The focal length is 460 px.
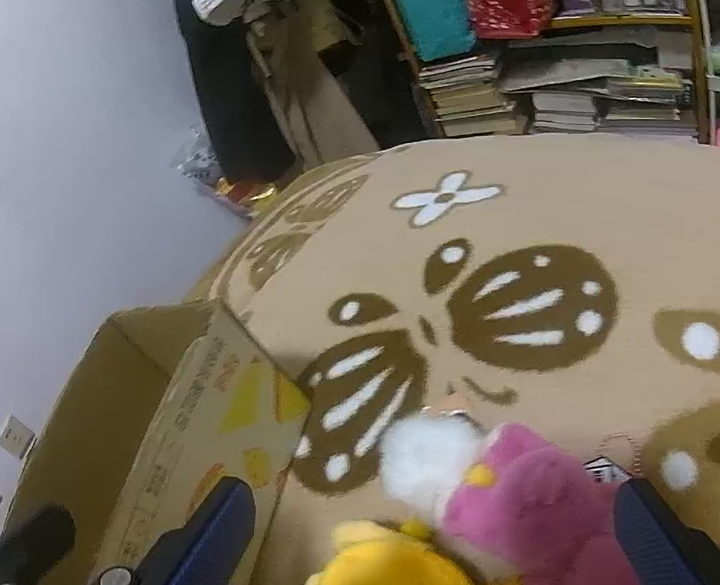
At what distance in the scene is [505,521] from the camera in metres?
0.168

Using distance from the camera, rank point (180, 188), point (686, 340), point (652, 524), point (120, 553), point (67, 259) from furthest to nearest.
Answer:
point (180, 188) → point (67, 259) → point (686, 340) → point (120, 553) → point (652, 524)

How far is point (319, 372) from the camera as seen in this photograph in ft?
1.115

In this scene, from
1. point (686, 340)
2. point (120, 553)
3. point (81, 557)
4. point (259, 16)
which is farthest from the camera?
point (259, 16)

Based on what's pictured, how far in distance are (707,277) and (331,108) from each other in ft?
3.441

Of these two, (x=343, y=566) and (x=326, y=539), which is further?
(x=326, y=539)

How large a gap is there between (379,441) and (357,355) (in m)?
0.074

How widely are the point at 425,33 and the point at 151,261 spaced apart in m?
0.930

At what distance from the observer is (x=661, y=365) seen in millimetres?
222

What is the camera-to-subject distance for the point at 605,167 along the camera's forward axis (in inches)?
14.97

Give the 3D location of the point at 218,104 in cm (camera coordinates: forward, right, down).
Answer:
(106.1, -36.6, -47.7)

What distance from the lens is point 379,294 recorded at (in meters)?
0.369

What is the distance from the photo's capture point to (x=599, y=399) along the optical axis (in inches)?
9.02

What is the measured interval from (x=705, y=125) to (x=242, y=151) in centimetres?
112.2

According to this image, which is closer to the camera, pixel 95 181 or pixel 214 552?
pixel 214 552

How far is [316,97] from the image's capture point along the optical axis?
1.117 meters

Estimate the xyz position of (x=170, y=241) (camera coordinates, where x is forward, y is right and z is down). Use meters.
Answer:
(1.265, -0.556, -0.160)

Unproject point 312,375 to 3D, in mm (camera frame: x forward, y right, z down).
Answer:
(342, -36, 61)

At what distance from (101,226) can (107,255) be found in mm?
81

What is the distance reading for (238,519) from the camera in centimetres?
10.1

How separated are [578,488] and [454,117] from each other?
109.5cm

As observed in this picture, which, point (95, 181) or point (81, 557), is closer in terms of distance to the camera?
point (81, 557)

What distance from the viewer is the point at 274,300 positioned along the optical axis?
43.4 centimetres
